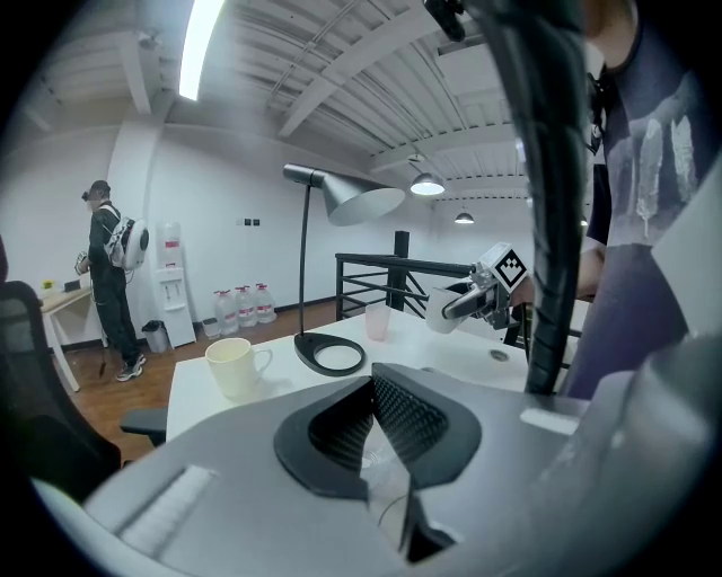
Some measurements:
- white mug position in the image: [436, 321]
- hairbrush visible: no
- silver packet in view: no
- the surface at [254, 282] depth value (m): 2.10
